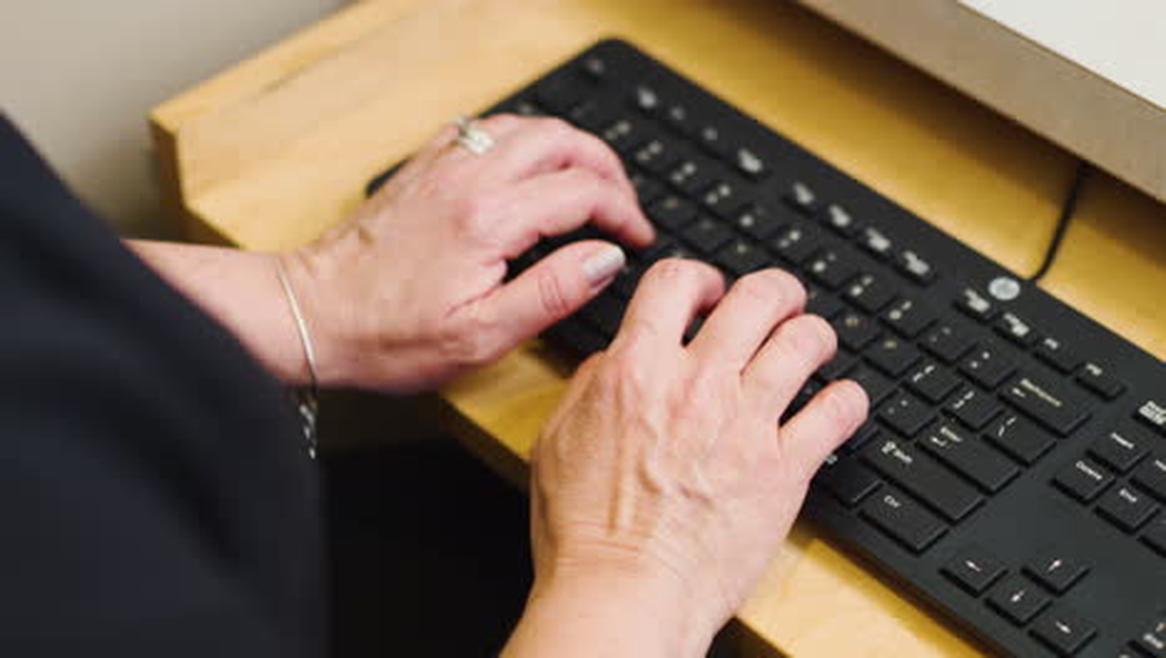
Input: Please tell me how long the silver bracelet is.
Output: Best guess, 8 centimeters.
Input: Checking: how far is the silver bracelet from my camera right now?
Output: I'd estimate 95 centimeters.
